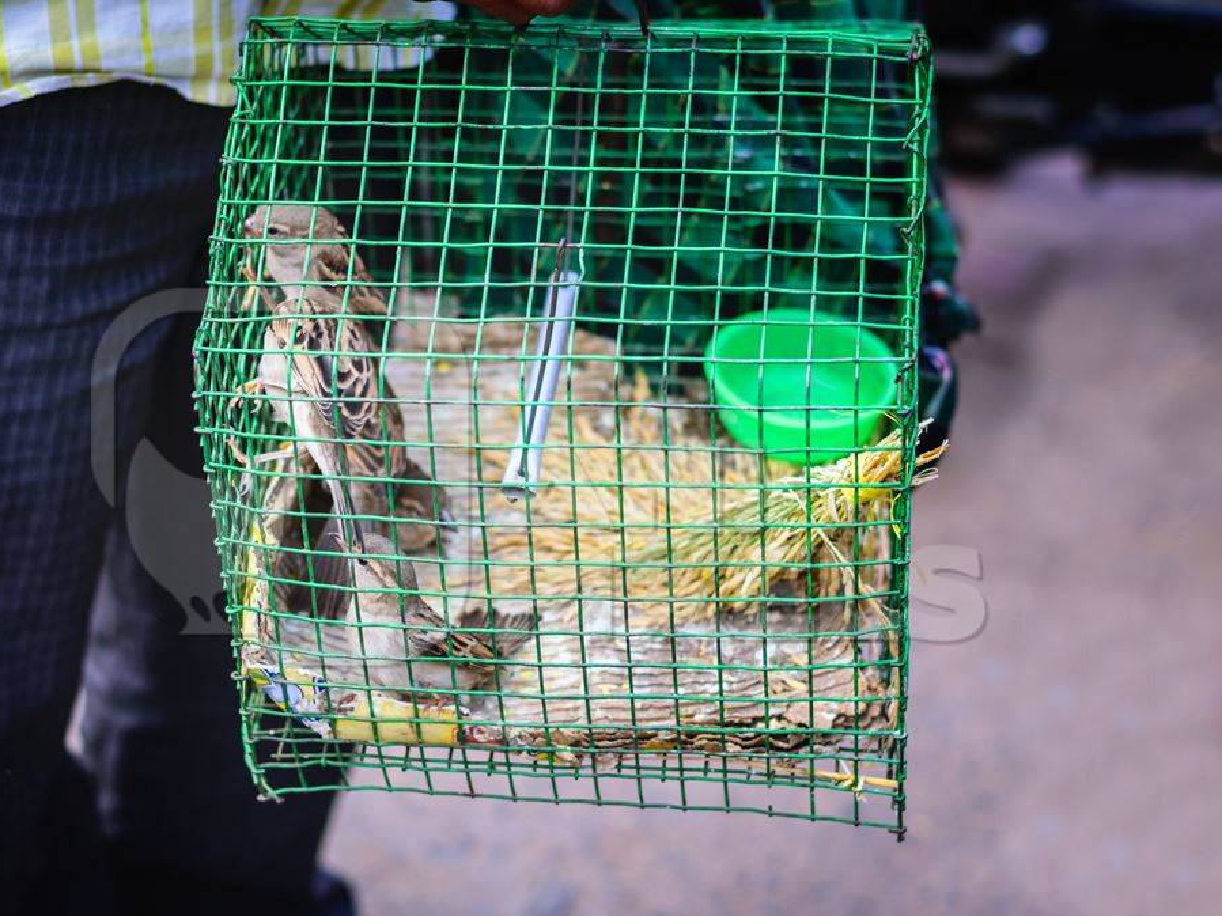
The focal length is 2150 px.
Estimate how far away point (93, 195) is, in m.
0.94
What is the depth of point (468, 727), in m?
0.86
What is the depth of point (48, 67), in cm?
90.3
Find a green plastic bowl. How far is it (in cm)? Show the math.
Position in the image: (783, 388)
Endpoints: (704, 366), (892, 400)
Span in pixels = √((892 - 704)² + (400 - 366)²) = 191 px
Real span ≈ 8.5 cm
Depth = focal length × real span / span in pixels = 2150 × 8.5 / 191 = 95.7 cm
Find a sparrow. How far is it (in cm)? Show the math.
Position in the image: (348, 416)
Endpoints: (282, 305), (423, 547)
Span in pixels = √((423 - 282)² + (547 - 305)²) = 280 px
Real span ≈ 11.5 cm
Depth = focal length × real span / span in pixels = 2150 × 11.5 / 280 = 88.3 cm
